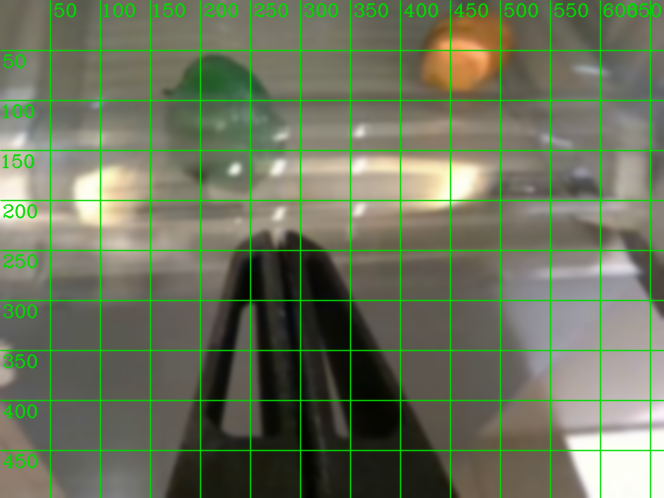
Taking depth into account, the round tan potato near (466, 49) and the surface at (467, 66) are 1.4 cm apart.
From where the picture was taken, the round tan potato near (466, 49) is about 51.5 cm away.
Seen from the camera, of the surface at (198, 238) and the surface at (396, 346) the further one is the surface at (396, 346).
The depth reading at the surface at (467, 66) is 52.2 cm.
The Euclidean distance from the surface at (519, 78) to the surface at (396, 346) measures 26.9 cm.
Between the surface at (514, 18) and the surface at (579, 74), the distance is 7.6 cm.
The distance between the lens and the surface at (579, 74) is 50.6 cm.
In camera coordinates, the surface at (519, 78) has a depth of 53.4 cm.
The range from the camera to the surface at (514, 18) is 53.8 cm.
